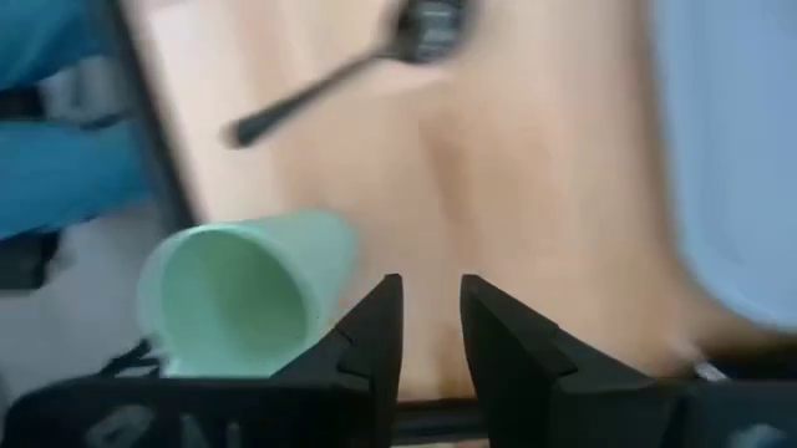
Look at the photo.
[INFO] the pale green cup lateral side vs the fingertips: left
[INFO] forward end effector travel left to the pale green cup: 3.7 inches
